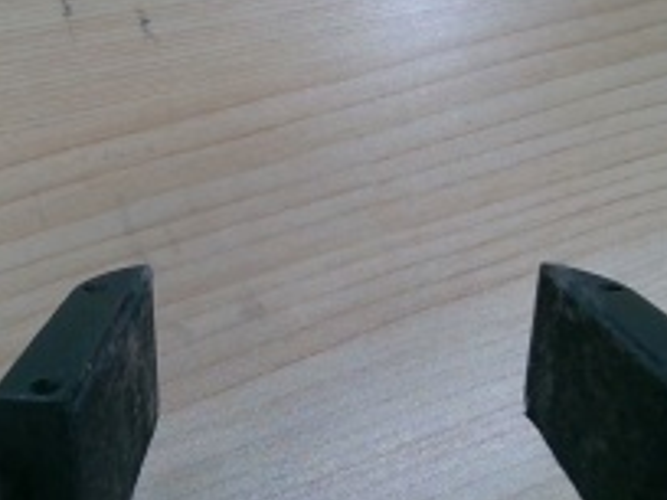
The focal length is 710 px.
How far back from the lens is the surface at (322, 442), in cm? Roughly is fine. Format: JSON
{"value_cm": 14}
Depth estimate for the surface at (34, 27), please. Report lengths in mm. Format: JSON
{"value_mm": 201}
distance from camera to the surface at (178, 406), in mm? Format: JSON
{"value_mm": 141}
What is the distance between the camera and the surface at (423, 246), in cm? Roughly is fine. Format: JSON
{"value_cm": 17}
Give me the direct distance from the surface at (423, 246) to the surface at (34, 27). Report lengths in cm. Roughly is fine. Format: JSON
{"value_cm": 13}
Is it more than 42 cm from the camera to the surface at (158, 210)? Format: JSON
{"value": false}
